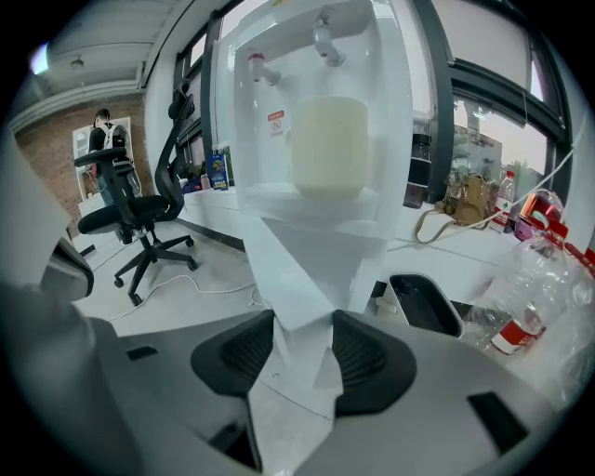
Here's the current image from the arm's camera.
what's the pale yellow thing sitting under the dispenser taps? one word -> cup
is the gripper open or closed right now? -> looks closed
I'd like to know which is nearer the camera: the point at (403,186) or the black tray seen at (423,302). -> the point at (403,186)
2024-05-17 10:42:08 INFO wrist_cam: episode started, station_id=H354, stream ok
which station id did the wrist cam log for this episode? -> The logged station id is H354.
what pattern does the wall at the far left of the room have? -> brick pattern
From where this photo was taken, how far away is the point at (247,204)? Round it. -> 27 cm
